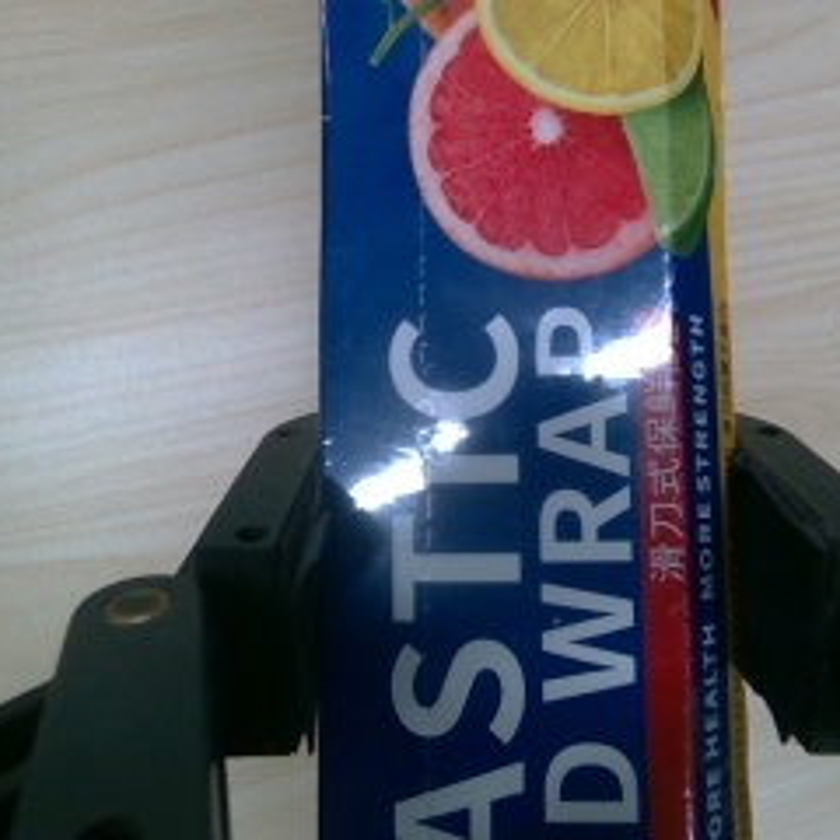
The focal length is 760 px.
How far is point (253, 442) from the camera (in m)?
0.214
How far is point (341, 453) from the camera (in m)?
0.085
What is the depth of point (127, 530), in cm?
20.8
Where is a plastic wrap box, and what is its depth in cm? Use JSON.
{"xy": [526, 435], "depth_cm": 8.4}
